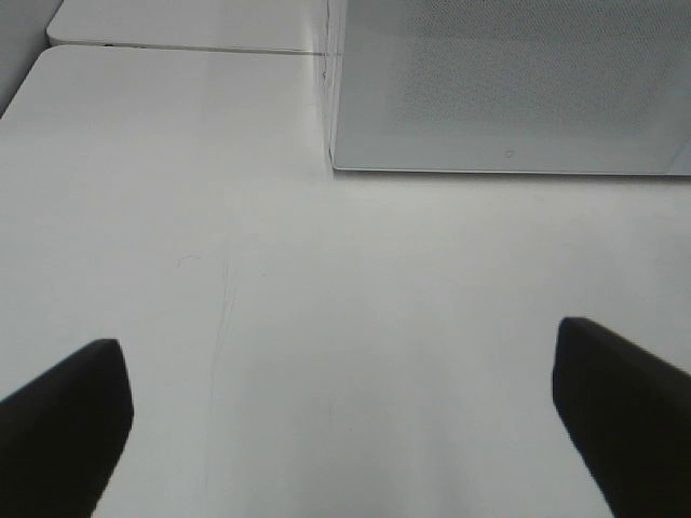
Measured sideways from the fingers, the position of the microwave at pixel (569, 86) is 20.3 cm right.
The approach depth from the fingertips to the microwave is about 38.0 cm.
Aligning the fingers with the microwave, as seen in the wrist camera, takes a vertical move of 2.7 cm up.
